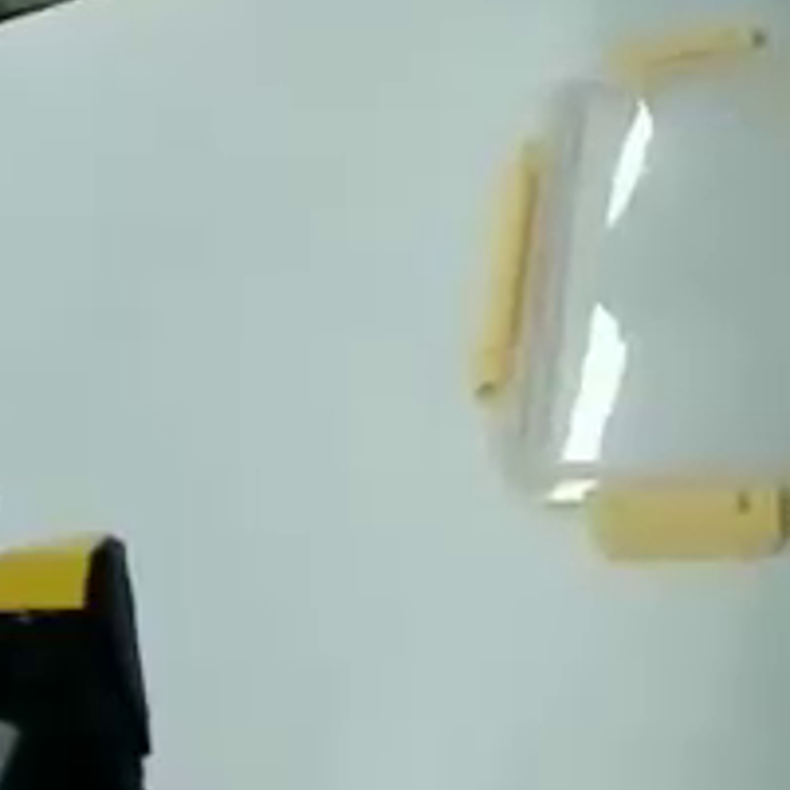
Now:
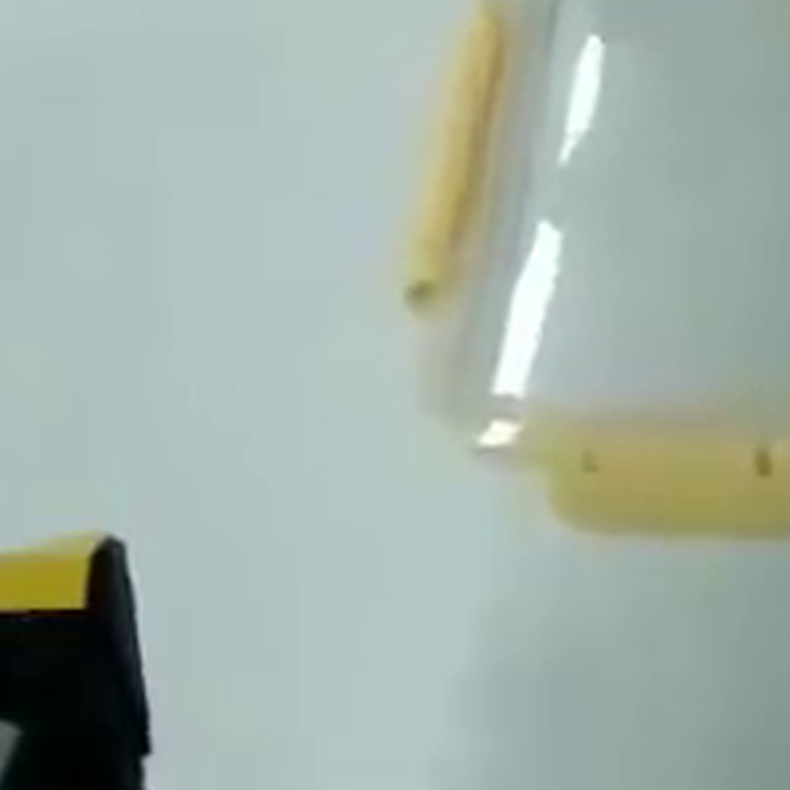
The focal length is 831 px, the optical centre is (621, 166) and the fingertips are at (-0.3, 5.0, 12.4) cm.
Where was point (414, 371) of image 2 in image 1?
[482, 450]
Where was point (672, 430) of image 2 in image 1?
[674, 479]
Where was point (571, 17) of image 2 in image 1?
[593, 151]
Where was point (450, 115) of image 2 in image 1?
[497, 244]
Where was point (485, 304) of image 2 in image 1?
[535, 393]
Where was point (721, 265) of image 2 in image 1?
[714, 352]
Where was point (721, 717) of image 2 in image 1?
[717, 697]
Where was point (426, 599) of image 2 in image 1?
[499, 622]
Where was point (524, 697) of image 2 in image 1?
[573, 691]
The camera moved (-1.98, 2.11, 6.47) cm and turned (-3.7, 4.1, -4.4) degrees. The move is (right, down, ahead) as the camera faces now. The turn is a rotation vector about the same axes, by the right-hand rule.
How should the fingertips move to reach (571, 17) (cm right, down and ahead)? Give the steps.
Same point in image 1: (593, 151)
Lens distortion: small
Without the rotation = (593, 151) rotated by (3.7, -4.1, 4.4) degrees = (536, 93)
Parallax in y = 93 − 17 = 76 px
Pixels from centre = 93 − 166 = -73 px
Depth = (focal length × move down − pixels from centre × move ahead) ÷ parallax = (831 × 2.11 − (-73) × 6.47) ÷ 76 = (1753.41 − (-472.31)) ÷ 76 = 2225.72 ÷ 76 = 29.3 cm
Right of the camera = (x − centre x) × depth ÷ focal length = (571 − 621) × 29.3 ÷ 831 = -1.8 cm
Down from the camera = (y − centre y) × depth ÷ focal length = (17 − 166) × 29.3 ÷ 831 = -5.3 cm
Offset = (right, down, depth) − fingertips = (-1.8, -5.3, 29.3) − (-0.3, 5.0, 12.4) = (-1.5, -10.3, 16.9) cm
Between the fingers? no
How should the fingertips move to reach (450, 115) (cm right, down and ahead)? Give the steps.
Same point in image 1: (497, 244)
Lens distortion: small
Without the rotation = (497, 244) rotated by (3.7, -4.1, 4.4) degrees = (432, 179)
Parallax in y = 179 − 115 = 64 px
Pixels from centre = 179 − 166 = 13 px
Depth = (focal length × move down − pixels from centre × move ahead) ÷ parallax = (831 × 2.11 − 13 × 6.47) ÷ 64 = (1753.41 − 84.11) ÷ 64 = 1669.3 ÷ 64 = 26.1 cm
Right of the camera = (x − centre x) × depth ÷ focal length = (450 − 621) × 26.1 ÷ 831 = -5.4 cm
Down from the camera = (y − centre y) × depth ÷ focal length = (115 − 166) × 26.1 ÷ 831 = -1.6 cm
Offset = (right, down, depth) − fingertips = (-5.4, -1.6, 26.1) − (-0.3, 5.0, 12.4) = (-5.1, -6.6, 13.7) cm
Between the fingers? no
